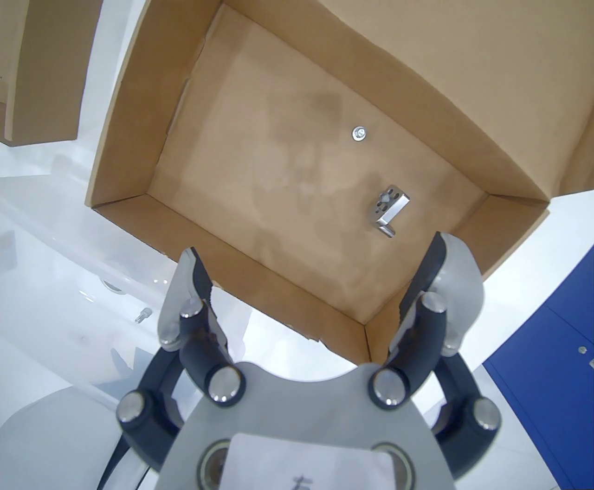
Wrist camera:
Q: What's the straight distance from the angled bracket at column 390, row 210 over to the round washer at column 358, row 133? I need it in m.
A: Measured point to point, the angled bracket at column 390, row 210 and the round washer at column 358, row 133 are 0.077 m apart.
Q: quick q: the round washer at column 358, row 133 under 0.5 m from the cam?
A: yep
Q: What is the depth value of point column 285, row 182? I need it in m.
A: Relative to the camera, point column 285, row 182 sits at a depth of 0.226 m.
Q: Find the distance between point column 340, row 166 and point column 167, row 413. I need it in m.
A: The distance of point column 340, row 166 from point column 167, row 413 is about 0.212 m.
